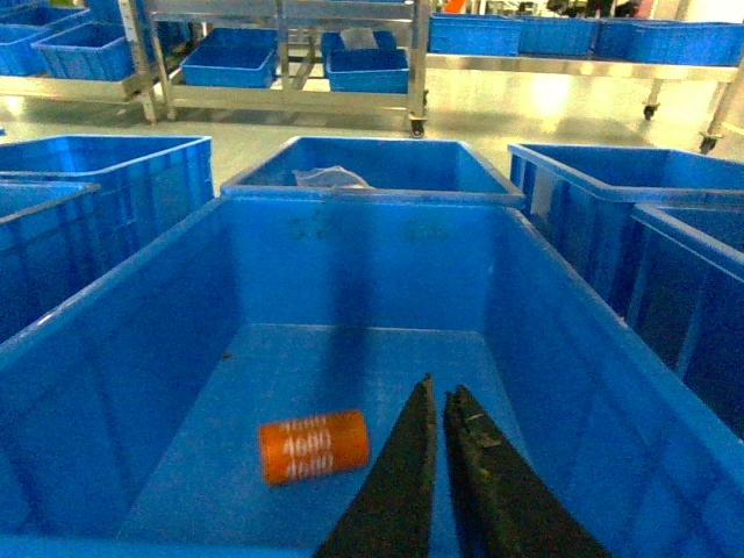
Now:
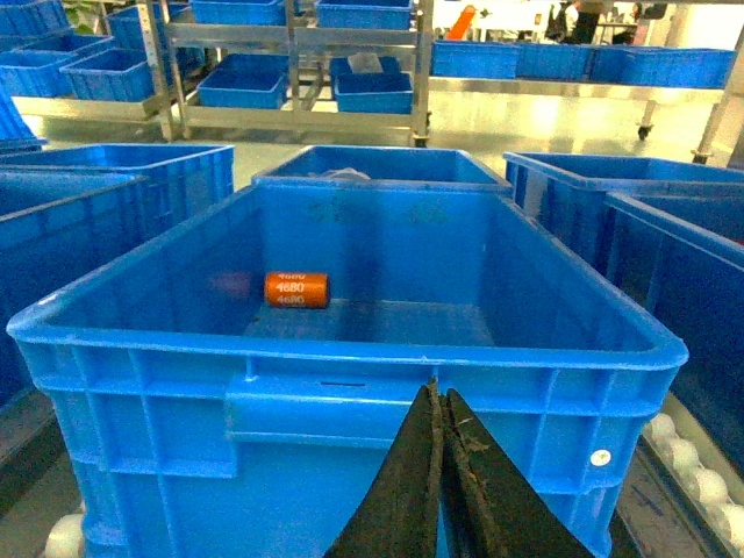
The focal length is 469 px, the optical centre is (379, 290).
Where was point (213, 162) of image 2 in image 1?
[186, 157]
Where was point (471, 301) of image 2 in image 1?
[476, 328]
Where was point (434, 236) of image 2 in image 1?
[433, 256]
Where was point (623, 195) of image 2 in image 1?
[654, 209]
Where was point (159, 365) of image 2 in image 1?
out of view
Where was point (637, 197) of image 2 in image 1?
[669, 210]
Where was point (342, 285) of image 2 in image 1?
[328, 310]
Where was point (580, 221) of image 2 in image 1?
[600, 234]
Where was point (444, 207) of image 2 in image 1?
[445, 223]
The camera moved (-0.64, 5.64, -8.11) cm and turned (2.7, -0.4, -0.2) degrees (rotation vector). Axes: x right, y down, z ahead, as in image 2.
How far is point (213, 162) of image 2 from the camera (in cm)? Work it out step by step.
Match in image 1: (186, 157)
Lens distortion: small
Without the rotation = (186, 157) rotated by (-2.7, 0.4, 0.2) degrees = (193, 180)
Shift in x = 193 - 213 = -20 px
Pixels from centre = 193 - 379 = -186 px
Depth = (focal length · move right - pixels from centre · move ahead) / shift = (469 · (-0.64) - (-186) · (-8.11)) / (-20) = (-300.16 - 1508.46) / (-20) = -1808.62 / (-20) = 90.4 cm
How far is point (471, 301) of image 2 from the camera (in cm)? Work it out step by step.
Match in image 1: (476, 328)
Lens distortion: small
Without the rotation = (476, 328) rotated by (-2.7, 0.4, 0.2) degrees = (480, 351)
Shift in y = 351 - 301 = 50 px
Pixels from centre = 351 - 290 = 61 px
Depth = (focal length · move down - pixels from centre · move ahead) / shift = (469 · 5.64 - 61 · (-8.11)) / 50 = (2645.16 - (-494.71)) / 50 = 3139.87 / 50 = 62.8 cm
